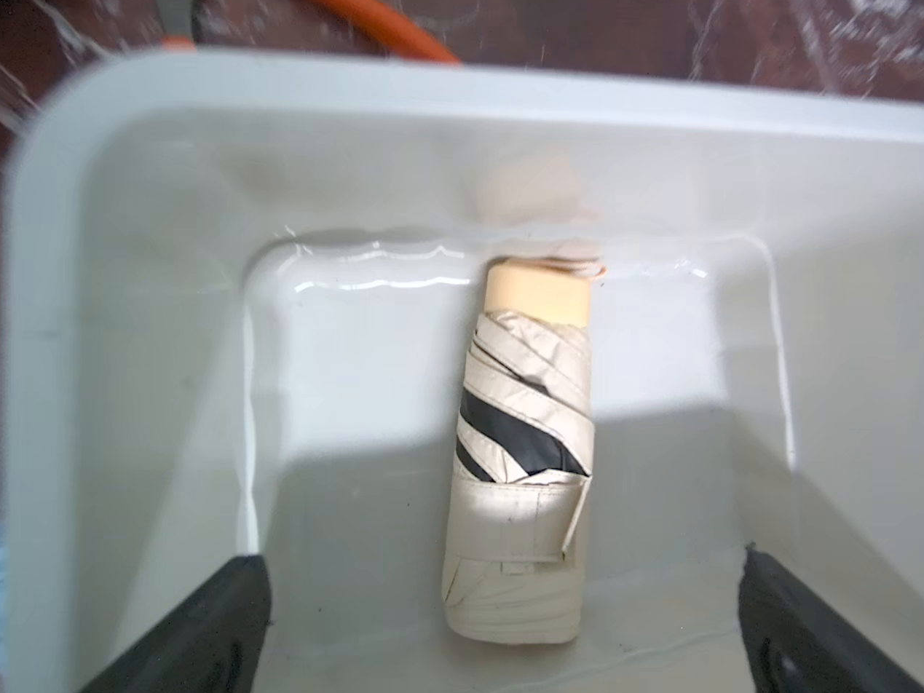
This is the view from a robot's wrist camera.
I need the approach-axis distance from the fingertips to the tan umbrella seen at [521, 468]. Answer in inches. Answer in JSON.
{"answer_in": 4}
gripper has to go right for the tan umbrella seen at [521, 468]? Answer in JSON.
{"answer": true}
